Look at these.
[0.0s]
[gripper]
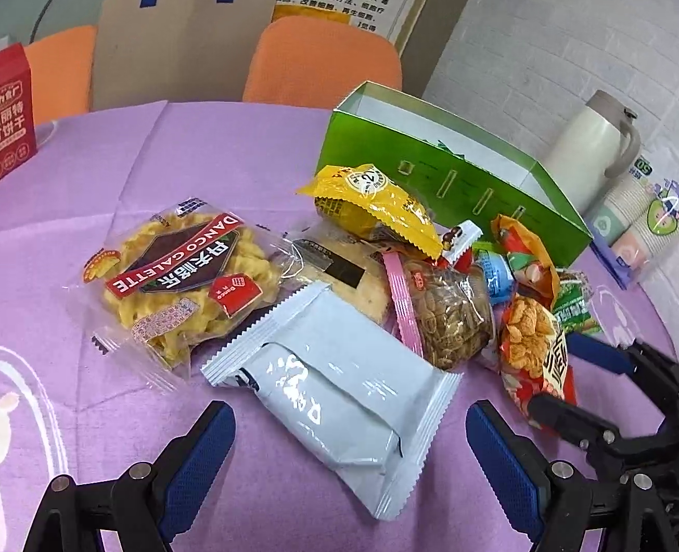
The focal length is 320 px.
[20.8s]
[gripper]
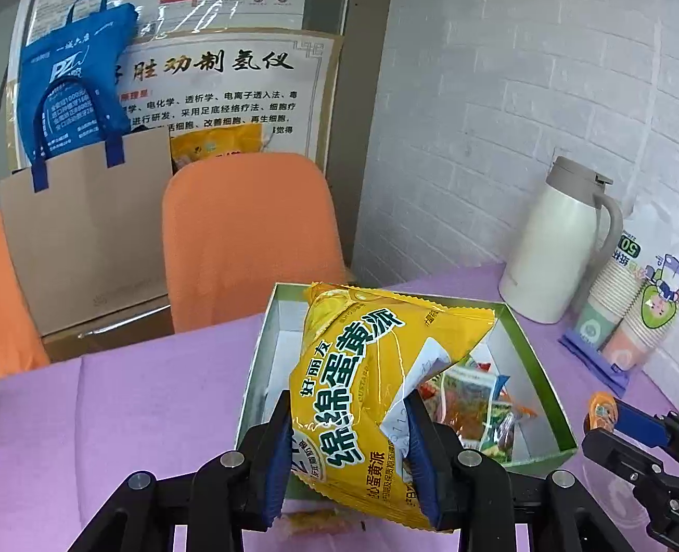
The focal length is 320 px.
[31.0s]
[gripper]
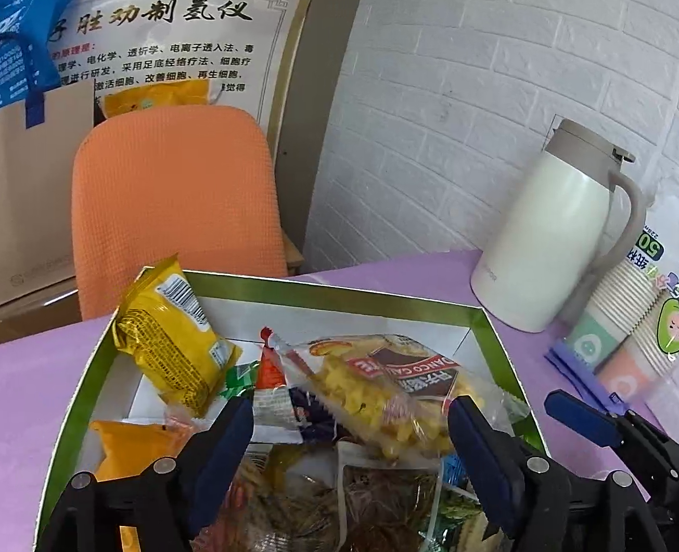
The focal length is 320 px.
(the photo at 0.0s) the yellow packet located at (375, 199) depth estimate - 7 inches
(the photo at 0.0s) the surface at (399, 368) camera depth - 5 inches
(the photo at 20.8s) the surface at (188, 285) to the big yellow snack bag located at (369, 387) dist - 21 inches
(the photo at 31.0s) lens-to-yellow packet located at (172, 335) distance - 7 inches
